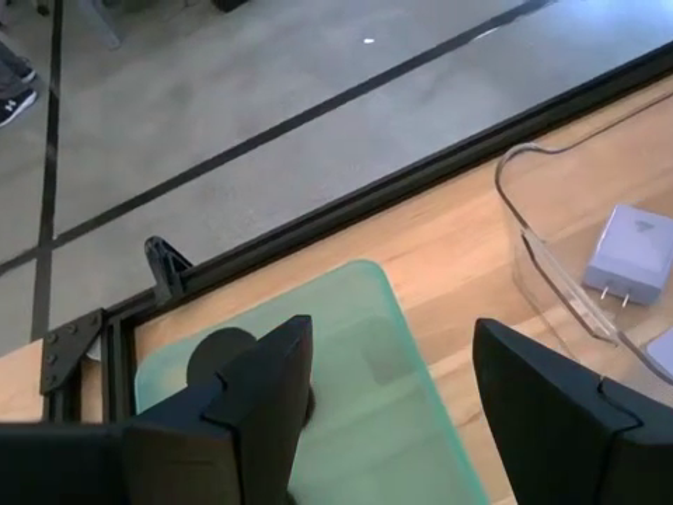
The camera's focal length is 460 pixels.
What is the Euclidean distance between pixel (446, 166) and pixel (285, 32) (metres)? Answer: Best guess: 2.11 m.
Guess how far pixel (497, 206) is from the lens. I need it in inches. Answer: Around 15 in.
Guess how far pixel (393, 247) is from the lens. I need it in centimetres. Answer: Around 39 cm.
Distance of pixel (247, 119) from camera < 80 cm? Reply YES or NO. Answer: NO
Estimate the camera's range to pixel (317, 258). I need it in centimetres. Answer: 40 cm or so.
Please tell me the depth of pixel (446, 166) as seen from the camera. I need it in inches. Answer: Looks like 16 in.
